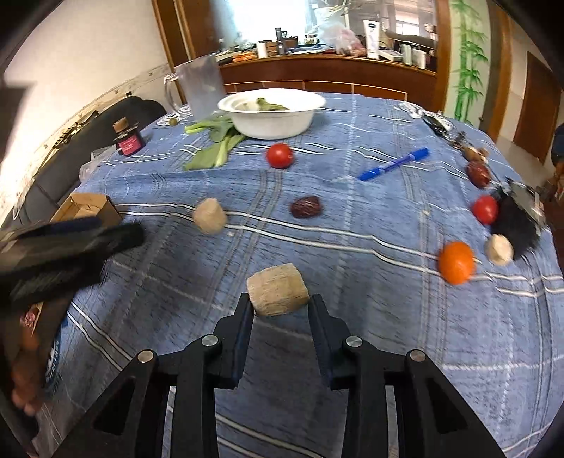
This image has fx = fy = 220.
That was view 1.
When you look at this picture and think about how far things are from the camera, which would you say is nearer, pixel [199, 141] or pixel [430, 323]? pixel [430, 323]
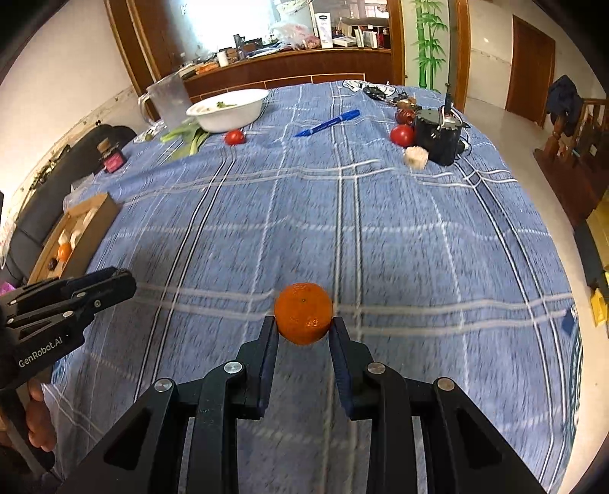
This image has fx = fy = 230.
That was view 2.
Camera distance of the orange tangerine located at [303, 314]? 4.3 inches
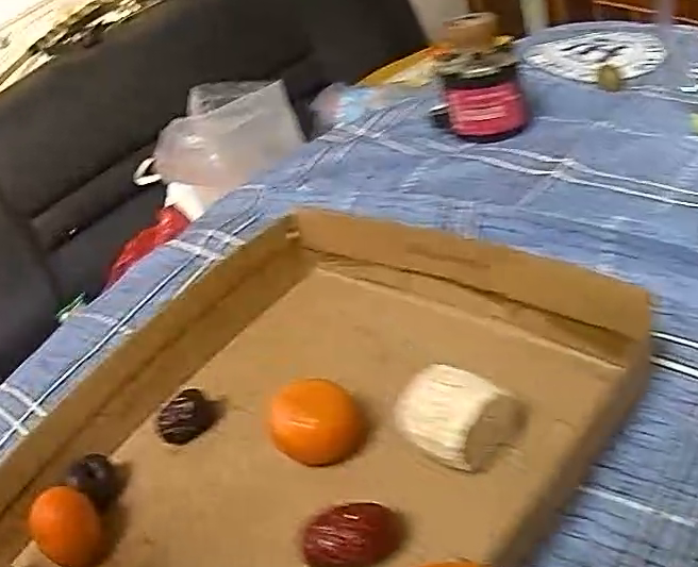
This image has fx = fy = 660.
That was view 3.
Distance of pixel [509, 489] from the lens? 8.3 inches
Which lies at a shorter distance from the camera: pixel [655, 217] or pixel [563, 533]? pixel [563, 533]
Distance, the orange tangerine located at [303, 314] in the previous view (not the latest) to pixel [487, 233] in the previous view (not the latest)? 7.2 inches
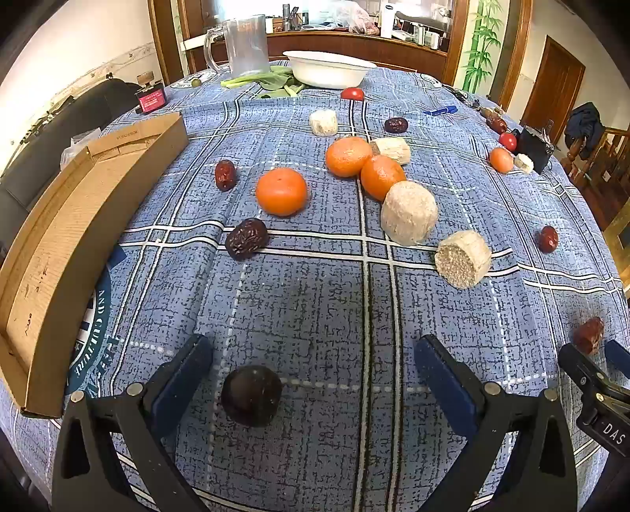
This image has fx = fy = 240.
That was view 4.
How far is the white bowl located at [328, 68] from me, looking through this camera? 10.3 inches
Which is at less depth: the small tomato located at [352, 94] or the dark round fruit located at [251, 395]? the dark round fruit
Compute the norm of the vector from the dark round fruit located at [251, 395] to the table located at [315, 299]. 2.3 inches
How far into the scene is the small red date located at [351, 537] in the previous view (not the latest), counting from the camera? 7.7 inches
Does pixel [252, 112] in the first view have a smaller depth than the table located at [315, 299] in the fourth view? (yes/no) no
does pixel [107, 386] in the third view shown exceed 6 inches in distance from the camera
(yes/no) yes
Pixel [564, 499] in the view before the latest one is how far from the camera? 7.7 inches
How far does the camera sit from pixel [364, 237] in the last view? 5.8 inches
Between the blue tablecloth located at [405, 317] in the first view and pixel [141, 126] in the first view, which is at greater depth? pixel [141, 126] in the first view
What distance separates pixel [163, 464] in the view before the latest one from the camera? 10.8 inches
